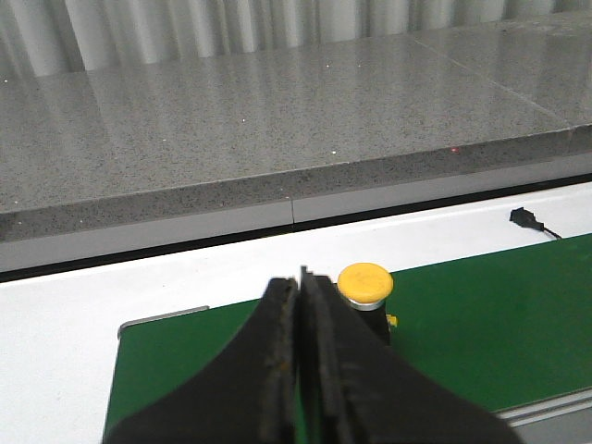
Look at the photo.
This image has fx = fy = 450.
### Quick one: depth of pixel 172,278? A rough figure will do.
Pixel 172,278 sits about 55 cm away.

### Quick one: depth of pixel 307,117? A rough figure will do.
Pixel 307,117 sits about 70 cm away.

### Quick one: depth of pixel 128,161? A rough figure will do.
Pixel 128,161 sits about 62 cm away.

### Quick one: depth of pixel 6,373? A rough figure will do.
Pixel 6,373 sits about 45 cm away.

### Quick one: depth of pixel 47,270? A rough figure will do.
Pixel 47,270 sits about 59 cm away.

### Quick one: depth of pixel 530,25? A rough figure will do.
Pixel 530,25 sits about 106 cm away.

